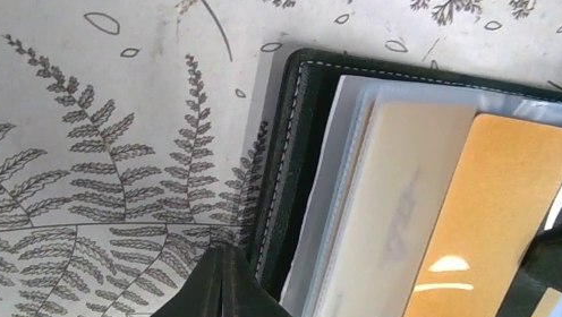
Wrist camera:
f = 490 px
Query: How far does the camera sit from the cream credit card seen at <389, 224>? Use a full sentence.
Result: From the viewpoint of this photo, the cream credit card seen at <389, 224> is 160 mm away.
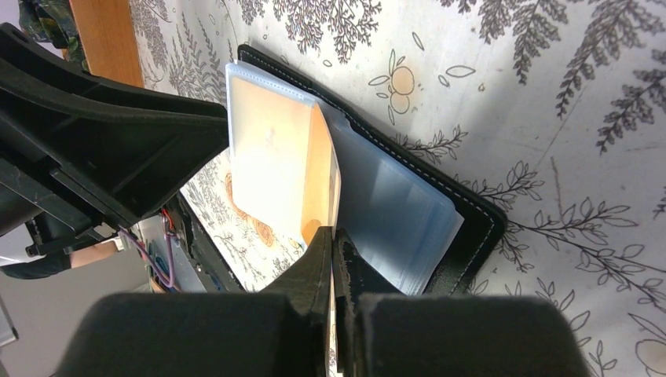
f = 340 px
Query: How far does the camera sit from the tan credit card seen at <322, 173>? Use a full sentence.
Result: From the viewpoint of this photo, the tan credit card seen at <322, 173> is 143 mm away.
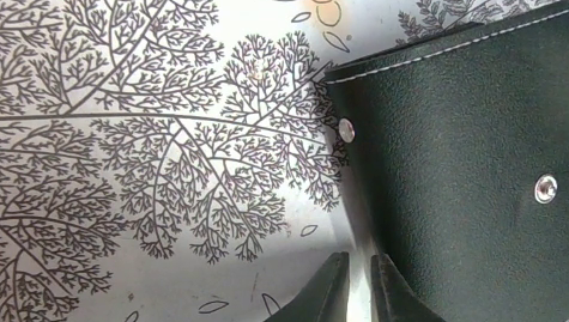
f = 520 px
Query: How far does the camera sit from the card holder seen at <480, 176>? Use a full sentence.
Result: From the viewpoint of this photo, the card holder seen at <480, 176> is 140 mm away.
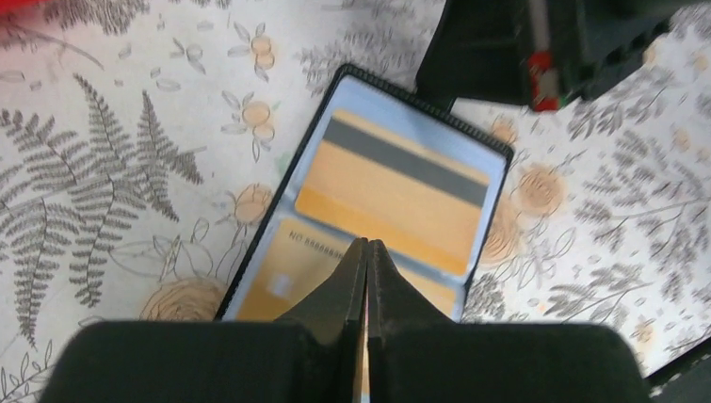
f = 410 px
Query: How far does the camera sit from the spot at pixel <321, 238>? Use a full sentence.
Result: From the viewpoint of this photo, the spot at pixel <321, 238> is 184 mm away.
